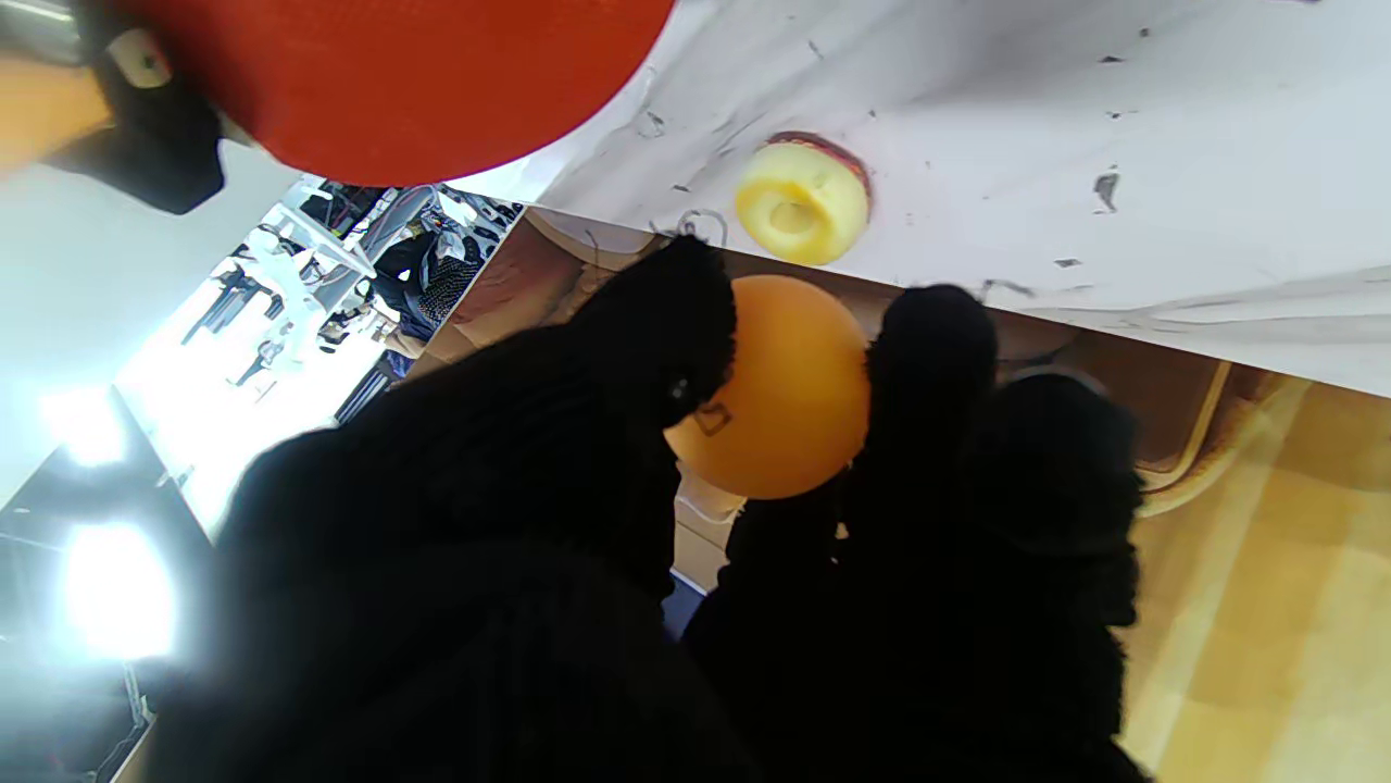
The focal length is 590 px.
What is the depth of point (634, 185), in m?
0.516
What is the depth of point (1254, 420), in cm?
37.5
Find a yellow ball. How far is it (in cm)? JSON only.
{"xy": [775, 436], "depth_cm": 11.1}
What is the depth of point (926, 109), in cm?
29.0
